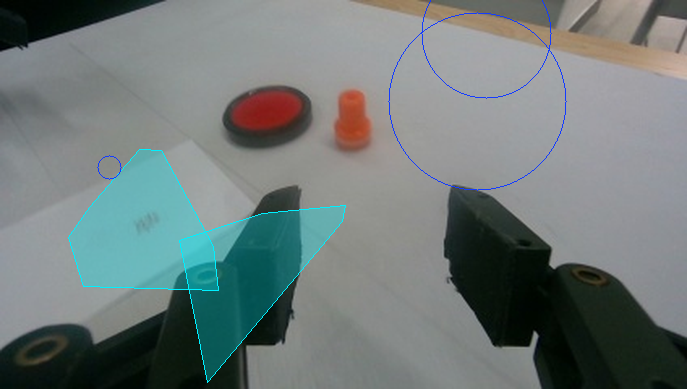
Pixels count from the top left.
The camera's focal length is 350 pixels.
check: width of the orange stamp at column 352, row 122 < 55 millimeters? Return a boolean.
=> True
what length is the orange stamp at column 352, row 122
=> 42 millimeters.
